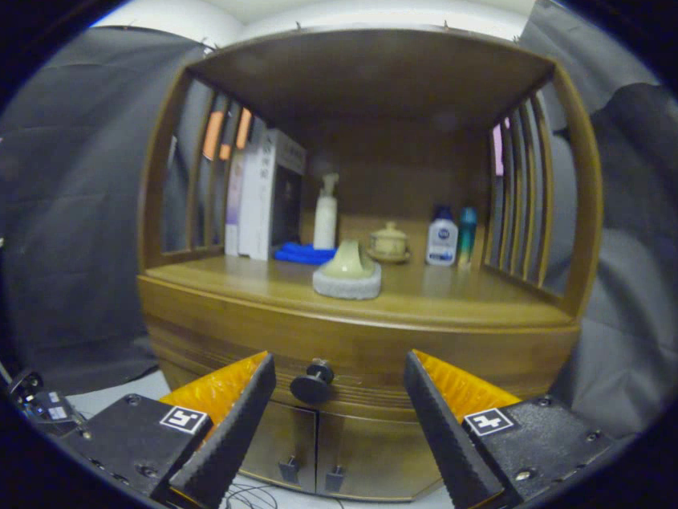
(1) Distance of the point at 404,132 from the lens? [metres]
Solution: 0.513
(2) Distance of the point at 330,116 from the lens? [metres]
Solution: 0.519
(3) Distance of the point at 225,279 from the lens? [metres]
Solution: 0.295
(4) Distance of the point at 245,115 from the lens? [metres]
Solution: 0.454
